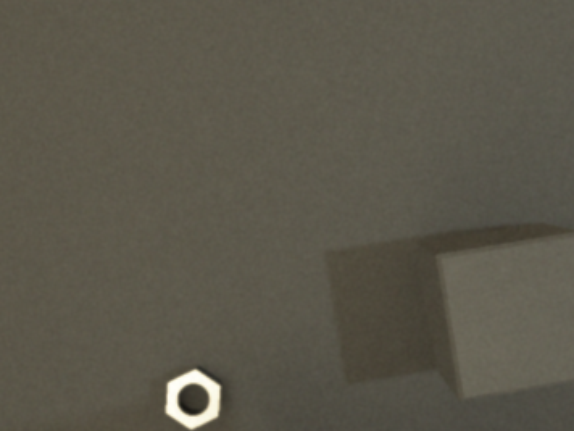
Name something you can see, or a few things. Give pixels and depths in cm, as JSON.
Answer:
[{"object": "nut", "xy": [184, 410], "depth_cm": 22.3}]

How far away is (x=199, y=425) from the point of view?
22.8cm

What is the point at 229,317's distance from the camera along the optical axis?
22.6 cm

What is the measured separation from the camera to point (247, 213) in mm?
225

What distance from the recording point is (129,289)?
0.742 ft

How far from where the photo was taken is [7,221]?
8.88 inches
